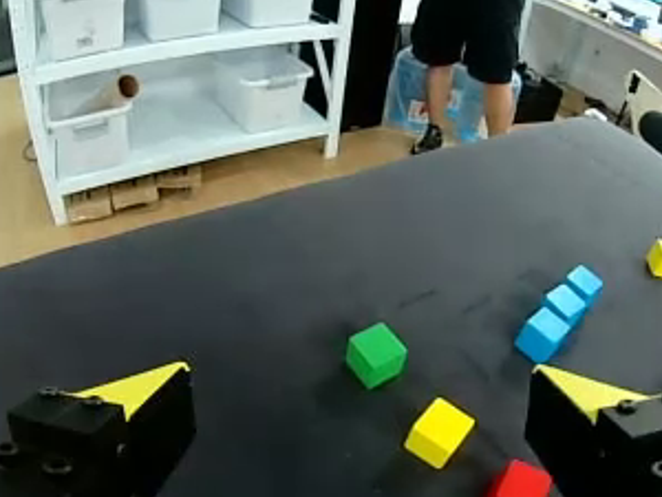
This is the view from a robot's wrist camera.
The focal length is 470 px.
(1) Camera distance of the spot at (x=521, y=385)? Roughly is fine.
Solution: 33cm
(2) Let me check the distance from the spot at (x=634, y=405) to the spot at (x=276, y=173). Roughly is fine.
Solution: 174cm
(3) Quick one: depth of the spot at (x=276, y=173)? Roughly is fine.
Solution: 176cm
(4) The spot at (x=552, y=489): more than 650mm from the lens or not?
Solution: No
